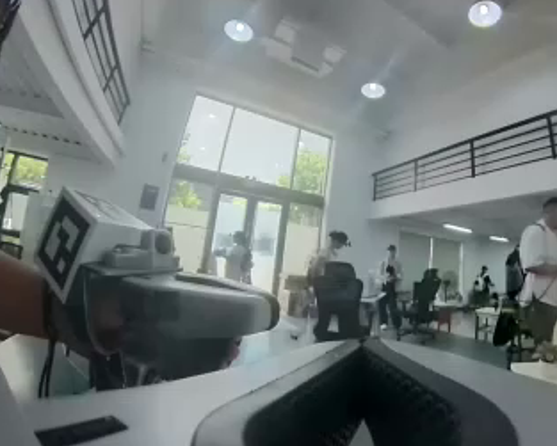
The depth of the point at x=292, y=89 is 5.73 m.
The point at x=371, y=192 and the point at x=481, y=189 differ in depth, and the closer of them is the point at x=481, y=189.
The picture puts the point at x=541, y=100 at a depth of 2.64 m.
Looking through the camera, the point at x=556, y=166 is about 2.40 m away.
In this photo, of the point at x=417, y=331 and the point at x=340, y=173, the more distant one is the point at x=340, y=173.
